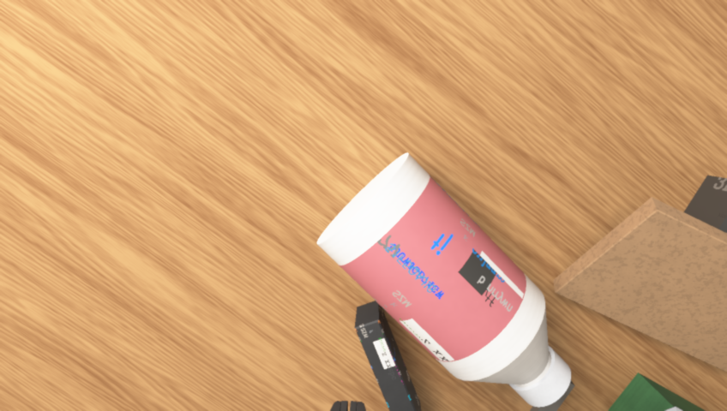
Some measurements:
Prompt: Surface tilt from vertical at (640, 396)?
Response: 0°

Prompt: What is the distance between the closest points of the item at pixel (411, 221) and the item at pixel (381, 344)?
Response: 1.0 centimetres

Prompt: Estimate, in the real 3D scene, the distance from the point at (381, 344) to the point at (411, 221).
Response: 8.5 centimetres

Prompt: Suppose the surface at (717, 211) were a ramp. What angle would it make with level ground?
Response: 90°

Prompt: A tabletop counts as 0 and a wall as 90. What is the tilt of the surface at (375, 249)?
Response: 13°

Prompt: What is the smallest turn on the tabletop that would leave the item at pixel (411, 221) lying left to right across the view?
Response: 45°

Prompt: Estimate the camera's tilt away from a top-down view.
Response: 11°

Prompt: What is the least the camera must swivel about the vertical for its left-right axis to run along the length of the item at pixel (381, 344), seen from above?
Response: 69°

